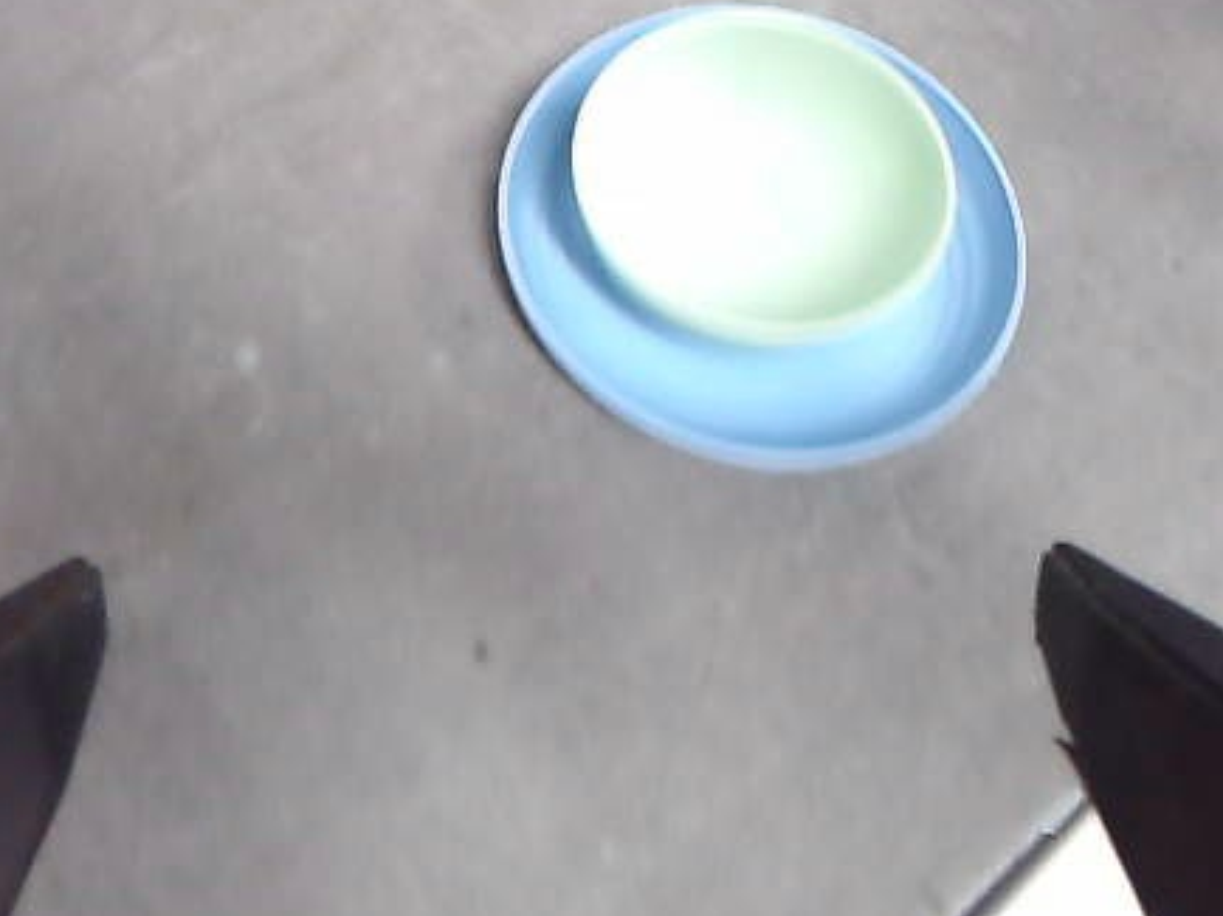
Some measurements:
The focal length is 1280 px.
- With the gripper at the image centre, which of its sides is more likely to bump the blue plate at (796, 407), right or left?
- Right.
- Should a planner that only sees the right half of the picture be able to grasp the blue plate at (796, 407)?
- Yes.
